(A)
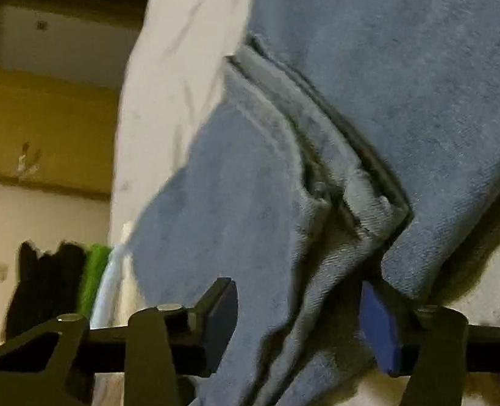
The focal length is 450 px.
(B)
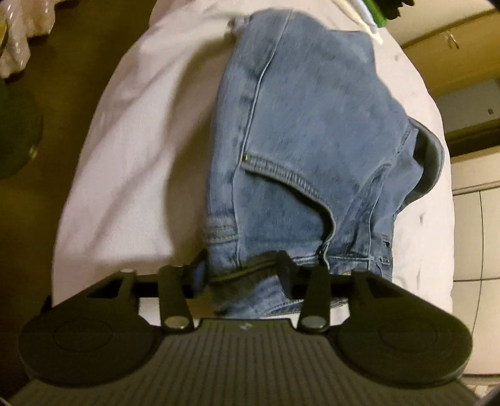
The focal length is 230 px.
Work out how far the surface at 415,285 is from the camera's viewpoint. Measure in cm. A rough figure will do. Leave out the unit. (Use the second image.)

45

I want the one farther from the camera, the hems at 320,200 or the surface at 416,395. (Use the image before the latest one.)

hems at 320,200

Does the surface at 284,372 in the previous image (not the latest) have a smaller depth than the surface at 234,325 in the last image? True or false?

false

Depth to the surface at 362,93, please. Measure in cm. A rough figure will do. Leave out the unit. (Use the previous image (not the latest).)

16

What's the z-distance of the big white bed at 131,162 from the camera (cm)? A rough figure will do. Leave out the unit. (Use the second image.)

15

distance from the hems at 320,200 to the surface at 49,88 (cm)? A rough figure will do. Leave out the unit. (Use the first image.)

239

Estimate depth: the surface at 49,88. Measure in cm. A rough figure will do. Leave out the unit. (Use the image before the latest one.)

219

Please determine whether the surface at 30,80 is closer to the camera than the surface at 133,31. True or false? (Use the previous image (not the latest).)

true

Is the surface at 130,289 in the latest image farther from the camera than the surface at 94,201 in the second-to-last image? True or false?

false

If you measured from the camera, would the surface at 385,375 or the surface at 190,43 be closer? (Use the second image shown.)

surface at 385,375

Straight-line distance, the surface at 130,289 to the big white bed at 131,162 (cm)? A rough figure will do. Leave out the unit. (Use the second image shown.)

11

